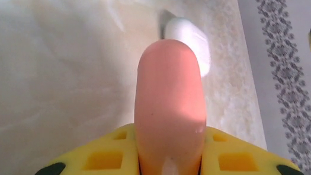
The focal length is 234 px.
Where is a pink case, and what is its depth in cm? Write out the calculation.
Location: (169, 88)
Endpoints: (134, 116), (205, 116)
Span in pixels = 205 - 134 = 71 px
True span ~ 2.0 cm
Depth = focal length * true span / span in pixels = 234 * 2.0 / 71 = 6.6 cm
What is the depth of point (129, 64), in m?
0.138
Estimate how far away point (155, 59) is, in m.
0.072
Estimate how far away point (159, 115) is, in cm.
6.3
